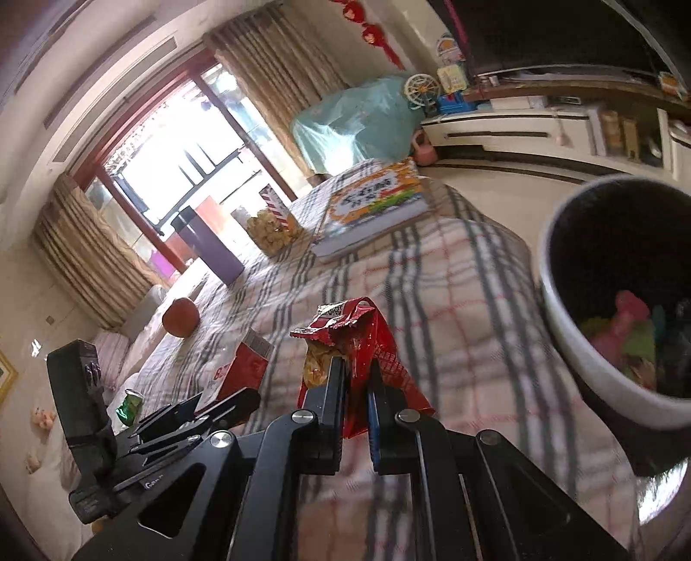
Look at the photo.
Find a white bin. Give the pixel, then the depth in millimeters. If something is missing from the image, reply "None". (574,345), 97 mm
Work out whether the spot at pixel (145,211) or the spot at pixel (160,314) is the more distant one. the spot at pixel (145,211)
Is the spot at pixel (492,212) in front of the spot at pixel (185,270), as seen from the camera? yes
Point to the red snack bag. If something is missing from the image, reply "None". (366,345)
